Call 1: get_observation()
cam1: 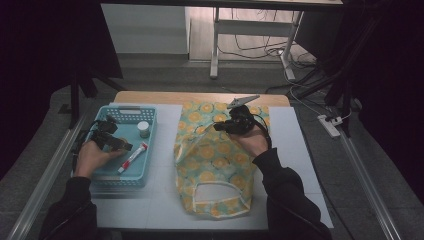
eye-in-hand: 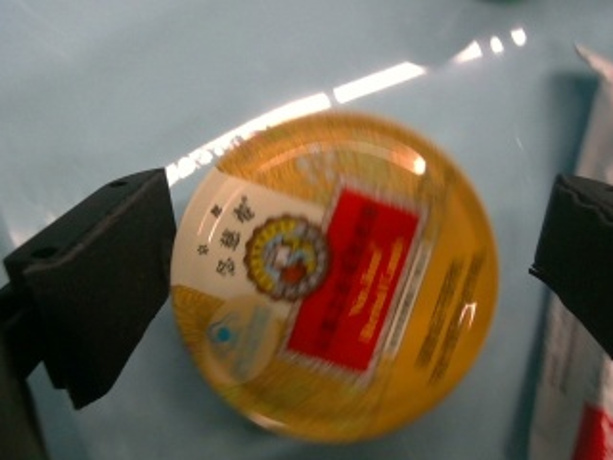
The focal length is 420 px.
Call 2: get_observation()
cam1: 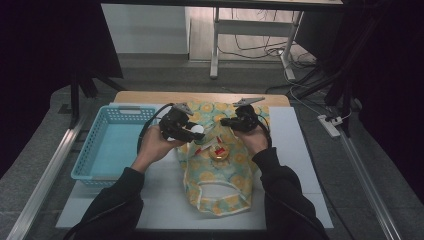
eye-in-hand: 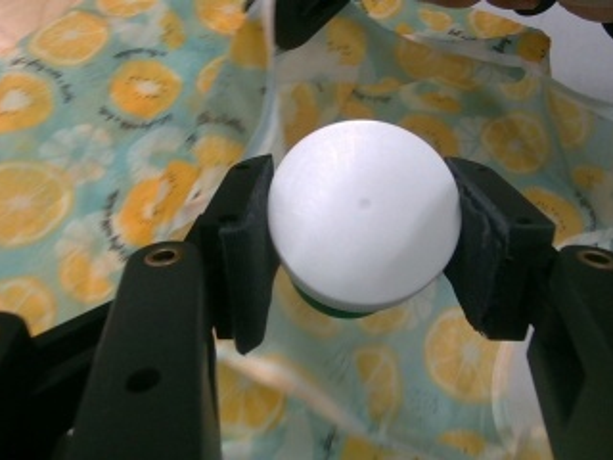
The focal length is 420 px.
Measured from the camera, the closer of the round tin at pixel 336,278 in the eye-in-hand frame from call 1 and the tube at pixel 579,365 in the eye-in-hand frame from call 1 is the round tin.
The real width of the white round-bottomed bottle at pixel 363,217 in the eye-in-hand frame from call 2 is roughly 3.9 cm.
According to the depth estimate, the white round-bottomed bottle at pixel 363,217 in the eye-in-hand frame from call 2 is 8.1 cm from the camera.
